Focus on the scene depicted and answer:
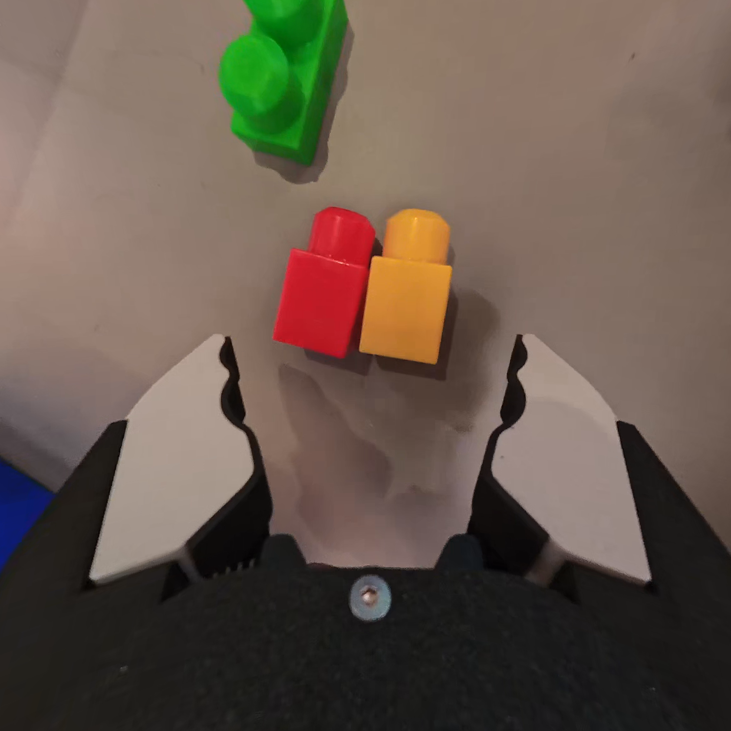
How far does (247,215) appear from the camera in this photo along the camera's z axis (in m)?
0.171

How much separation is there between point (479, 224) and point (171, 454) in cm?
14.7

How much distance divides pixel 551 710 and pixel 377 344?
0.366 feet

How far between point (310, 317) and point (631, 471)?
4.45 inches

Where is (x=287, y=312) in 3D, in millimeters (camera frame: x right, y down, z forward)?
(-31, -22, 144)

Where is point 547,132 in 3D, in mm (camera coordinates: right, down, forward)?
(78, -100, 143)

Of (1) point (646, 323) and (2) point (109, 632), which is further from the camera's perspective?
(1) point (646, 323)

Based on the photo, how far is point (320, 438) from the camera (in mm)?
185

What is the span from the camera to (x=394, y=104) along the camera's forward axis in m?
0.151

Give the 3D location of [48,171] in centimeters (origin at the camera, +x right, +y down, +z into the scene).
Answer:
(-16.3, -10.1, 18.3)

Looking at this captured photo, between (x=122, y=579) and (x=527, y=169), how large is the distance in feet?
0.607

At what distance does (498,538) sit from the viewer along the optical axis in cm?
7.1

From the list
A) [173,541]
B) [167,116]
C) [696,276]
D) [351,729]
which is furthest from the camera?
[167,116]

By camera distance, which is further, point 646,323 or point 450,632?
point 646,323

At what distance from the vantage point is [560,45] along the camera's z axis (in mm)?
137

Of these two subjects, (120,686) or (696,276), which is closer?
(120,686)

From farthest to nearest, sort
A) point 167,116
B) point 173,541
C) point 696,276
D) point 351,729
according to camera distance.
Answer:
point 167,116 > point 696,276 > point 173,541 > point 351,729

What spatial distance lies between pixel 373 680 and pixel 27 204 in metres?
0.261

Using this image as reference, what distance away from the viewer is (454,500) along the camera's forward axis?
0.179 metres

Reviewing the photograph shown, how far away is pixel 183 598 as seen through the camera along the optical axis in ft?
0.167

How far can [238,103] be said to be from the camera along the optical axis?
0.128 m

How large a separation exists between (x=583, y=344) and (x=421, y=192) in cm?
10.1

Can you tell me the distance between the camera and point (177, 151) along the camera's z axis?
170 mm
